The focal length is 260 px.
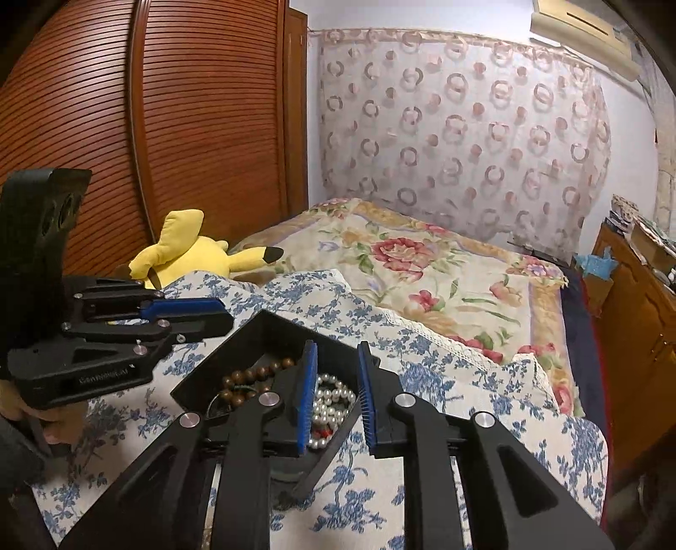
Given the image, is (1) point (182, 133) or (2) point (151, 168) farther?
(1) point (182, 133)

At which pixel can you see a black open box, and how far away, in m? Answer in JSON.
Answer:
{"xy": [254, 334], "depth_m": 0.250}

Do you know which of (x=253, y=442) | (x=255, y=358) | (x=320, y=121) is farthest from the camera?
(x=320, y=121)

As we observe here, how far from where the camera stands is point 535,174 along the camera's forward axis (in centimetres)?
128.0

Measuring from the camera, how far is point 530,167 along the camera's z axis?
128.7 centimetres

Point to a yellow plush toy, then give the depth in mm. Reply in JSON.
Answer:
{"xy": [199, 253], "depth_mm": 619}

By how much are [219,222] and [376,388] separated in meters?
1.061

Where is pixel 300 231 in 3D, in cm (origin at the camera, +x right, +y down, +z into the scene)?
(-15.5, -23.1, 108.8)

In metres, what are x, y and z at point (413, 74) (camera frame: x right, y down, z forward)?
(0.551, -1.514, 1.350)

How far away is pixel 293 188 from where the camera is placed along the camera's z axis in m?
1.354

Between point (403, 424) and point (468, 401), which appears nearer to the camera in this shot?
point (403, 424)

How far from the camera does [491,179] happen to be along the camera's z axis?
149.7 cm

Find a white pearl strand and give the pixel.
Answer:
[332,400]

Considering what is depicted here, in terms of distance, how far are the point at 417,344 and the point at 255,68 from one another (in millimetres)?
1225

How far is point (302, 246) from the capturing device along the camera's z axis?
99.8 centimetres

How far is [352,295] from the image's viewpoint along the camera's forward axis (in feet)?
2.247

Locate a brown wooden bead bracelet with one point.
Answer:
[249, 377]

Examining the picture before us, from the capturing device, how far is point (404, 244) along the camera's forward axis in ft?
3.637

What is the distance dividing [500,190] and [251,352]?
1917mm

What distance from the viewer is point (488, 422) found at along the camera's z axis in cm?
6.2

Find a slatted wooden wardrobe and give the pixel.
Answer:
[127,126]

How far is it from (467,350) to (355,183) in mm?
1808
